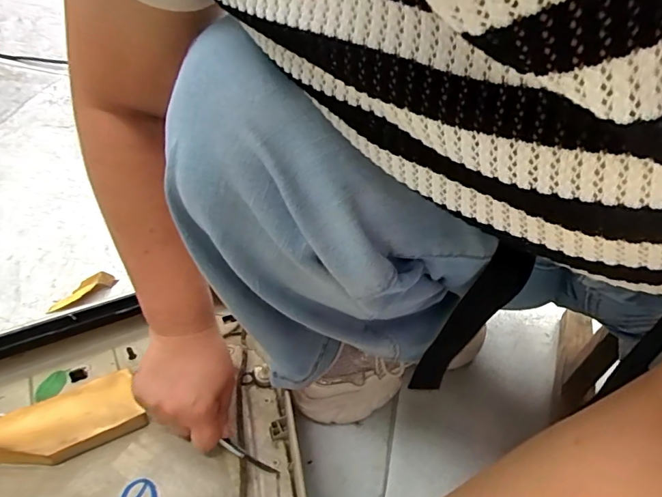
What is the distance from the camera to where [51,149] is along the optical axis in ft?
2.565

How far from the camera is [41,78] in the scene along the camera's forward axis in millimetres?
913

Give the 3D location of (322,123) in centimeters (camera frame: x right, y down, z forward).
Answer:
(-0.4, -5.9, 21.3)

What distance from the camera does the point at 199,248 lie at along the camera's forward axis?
0.293 meters

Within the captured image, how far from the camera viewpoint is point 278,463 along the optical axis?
1.405 ft

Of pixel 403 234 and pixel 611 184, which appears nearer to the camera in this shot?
pixel 611 184

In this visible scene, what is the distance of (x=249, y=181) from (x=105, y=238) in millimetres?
549

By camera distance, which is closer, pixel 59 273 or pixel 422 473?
pixel 422 473

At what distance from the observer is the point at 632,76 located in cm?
10.6

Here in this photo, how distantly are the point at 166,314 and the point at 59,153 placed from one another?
1.791 feet

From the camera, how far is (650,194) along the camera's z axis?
12.6cm

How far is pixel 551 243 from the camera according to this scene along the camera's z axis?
161mm

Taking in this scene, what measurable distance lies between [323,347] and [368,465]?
0.486 feet

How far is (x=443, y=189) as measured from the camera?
177mm

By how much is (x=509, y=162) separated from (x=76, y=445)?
44.8 centimetres

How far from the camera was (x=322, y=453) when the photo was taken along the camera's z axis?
0.493m

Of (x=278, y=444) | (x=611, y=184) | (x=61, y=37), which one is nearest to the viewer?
(x=611, y=184)

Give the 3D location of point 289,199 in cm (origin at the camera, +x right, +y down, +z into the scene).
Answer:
(-1.9, -2.3, 21.4)

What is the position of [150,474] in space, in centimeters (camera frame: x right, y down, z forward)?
(-16.0, 19.9, 40.2)

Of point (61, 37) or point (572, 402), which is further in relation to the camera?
point (61, 37)

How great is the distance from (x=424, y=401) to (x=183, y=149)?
439 mm

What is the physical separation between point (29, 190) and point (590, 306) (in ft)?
2.606

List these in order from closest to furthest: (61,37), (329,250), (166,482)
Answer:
(329,250)
(166,482)
(61,37)
